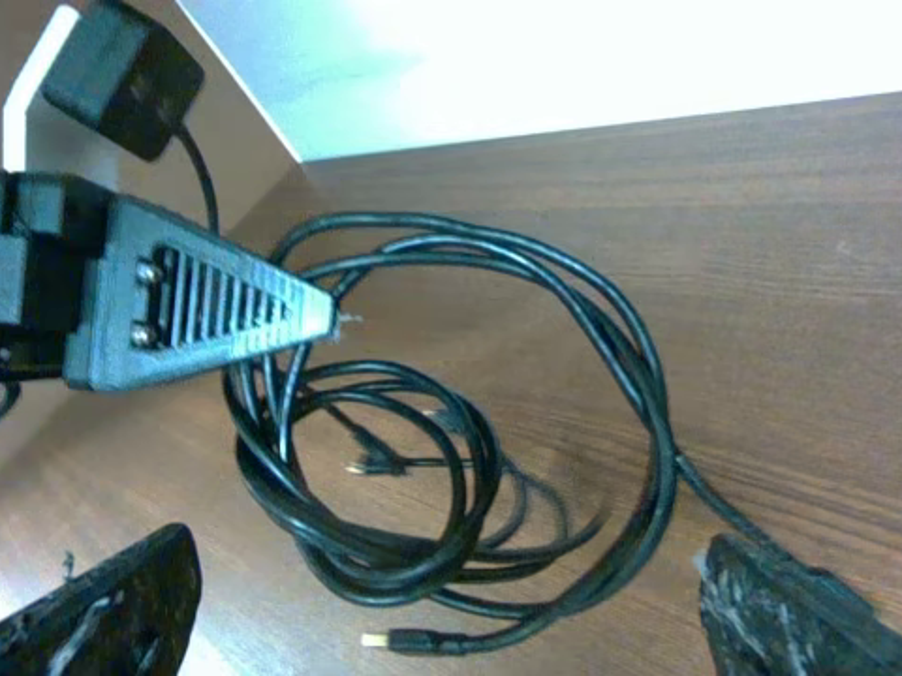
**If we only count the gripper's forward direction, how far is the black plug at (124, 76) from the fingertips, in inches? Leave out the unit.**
5.8

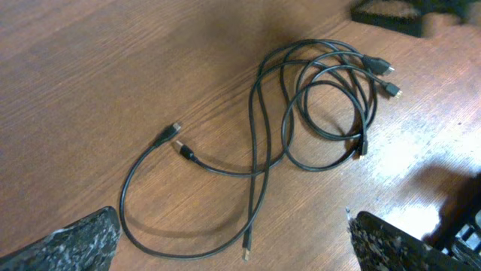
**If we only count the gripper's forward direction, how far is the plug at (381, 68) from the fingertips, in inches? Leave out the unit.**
12.7

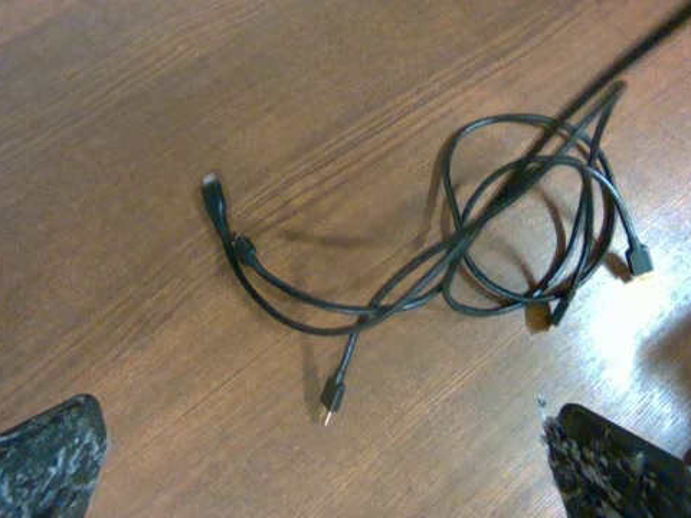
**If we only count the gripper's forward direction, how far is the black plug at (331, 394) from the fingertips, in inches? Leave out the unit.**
7.2

